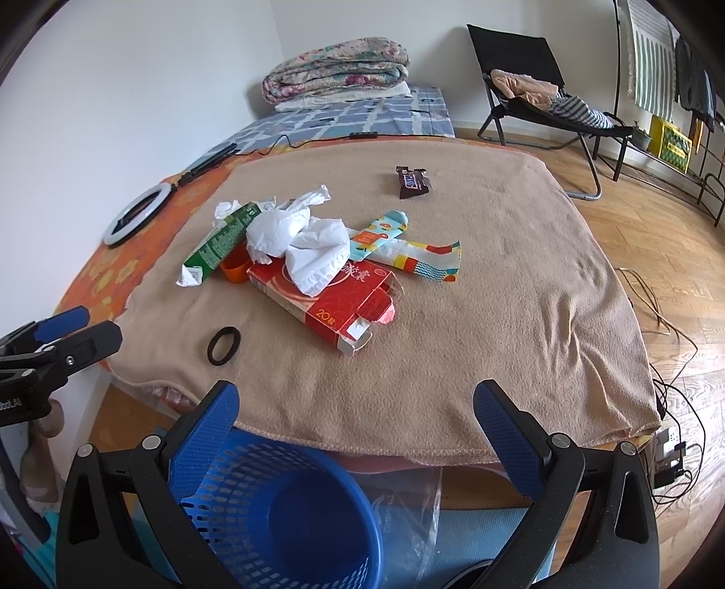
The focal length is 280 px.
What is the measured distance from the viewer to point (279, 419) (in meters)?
0.198

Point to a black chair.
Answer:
(516, 55)

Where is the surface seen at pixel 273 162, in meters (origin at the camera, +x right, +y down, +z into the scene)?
(-0.176, -0.290, 0.515)

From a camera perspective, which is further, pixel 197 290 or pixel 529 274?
pixel 197 290

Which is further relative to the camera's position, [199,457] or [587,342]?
[587,342]

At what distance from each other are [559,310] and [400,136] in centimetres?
52.7

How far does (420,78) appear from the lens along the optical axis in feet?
4.099

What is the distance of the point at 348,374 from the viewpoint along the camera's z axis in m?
0.211

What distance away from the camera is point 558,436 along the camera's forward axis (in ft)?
0.204

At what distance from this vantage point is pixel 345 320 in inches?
8.60

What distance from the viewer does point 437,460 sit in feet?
0.548

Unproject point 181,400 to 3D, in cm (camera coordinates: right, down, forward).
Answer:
(-17.0, 9.6, 21.8)

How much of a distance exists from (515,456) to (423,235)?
0.264m

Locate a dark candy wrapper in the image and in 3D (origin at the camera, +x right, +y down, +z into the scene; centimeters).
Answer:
(413,181), at (7.9, -16.5, 35.6)

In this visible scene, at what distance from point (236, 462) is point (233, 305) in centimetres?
19.8

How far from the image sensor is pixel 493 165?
15.88 inches

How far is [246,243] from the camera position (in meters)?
0.283

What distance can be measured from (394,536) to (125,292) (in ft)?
1.966

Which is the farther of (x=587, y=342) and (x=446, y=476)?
(x=446, y=476)
